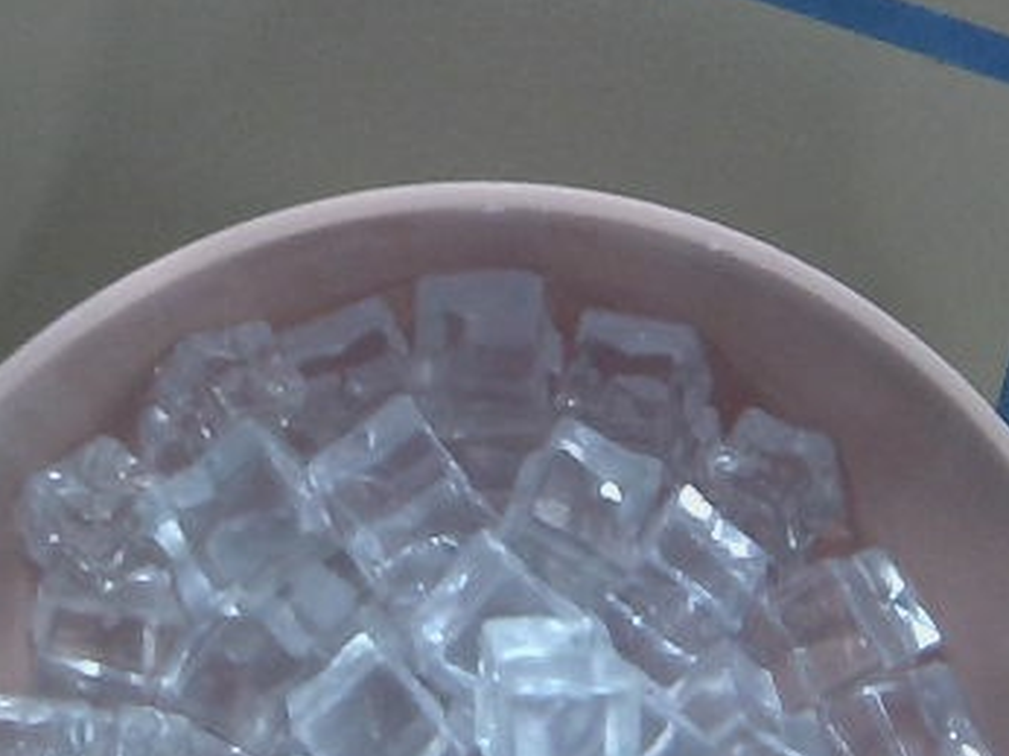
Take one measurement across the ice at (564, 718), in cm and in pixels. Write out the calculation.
Physical size ≈ 2.5 cm
Endpoints: (476, 718), (640, 718)
Size in the image = 640 − 476 = 164 px
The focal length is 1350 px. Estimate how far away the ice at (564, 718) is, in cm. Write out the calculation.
Distance = focal length × physical size / size in the image = 1350 × 2.5 / 164 = 20.6 cm
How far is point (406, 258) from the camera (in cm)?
22.3
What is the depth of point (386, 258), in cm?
22.0
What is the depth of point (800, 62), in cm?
29.5
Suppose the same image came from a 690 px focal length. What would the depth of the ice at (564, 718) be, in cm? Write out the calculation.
Distance = focal length × physical size / size in the image = 690 × 2.5 / 164 = 10.5 cm
